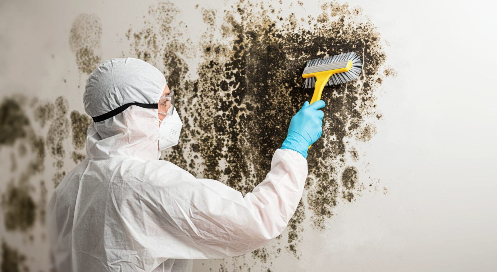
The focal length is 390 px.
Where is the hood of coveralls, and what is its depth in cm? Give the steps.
Pixel: (131, 119)
Edge pixels: (121, 156), (126, 57)
Size in the image = sqrt((126 - 121)**2 + (156 - 57)**2) = 99 px
Physical size ~ 26.1 cm
Depth = focal length * physical size / size in the image = 390 * 26.1 / 99 = 102.8 cm
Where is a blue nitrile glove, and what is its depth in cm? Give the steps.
Pixel: (305, 127)
Edge pixels: (293, 149), (319, 100)
Size in the image = sqrt((319 - 293)**2 + (149 - 100)**2) = 55 px
Physical size ~ 15.9 cm
Depth = focal length * physical size / size in the image = 390 * 15.9 / 55 = 112.7 cm
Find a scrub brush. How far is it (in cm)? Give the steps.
Pixel: (331, 72)
Edge pixels: (303, 84), (360, 58)
Size in the image = sqrt((360 - 303)**2 + (84 - 58)**2) = 63 px
Physical size ~ 19.2 cm
Depth = focal length * physical size / size in the image = 390 * 19.2 / 63 = 118.9 cm
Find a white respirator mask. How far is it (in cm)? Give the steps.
Pixel: (169, 131)
Edge pixels: (163, 149), (175, 108)
Size in the image = sqrt((175 - 163)**2 + (149 - 108)**2) = 43 px
Physical size ~ 12.8 cm
Depth = focal length * physical size / size in the image = 390 * 12.8 / 43 = 116.1 cm
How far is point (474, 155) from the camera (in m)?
1.179
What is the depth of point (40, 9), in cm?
168.0
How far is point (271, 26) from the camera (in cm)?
132.1
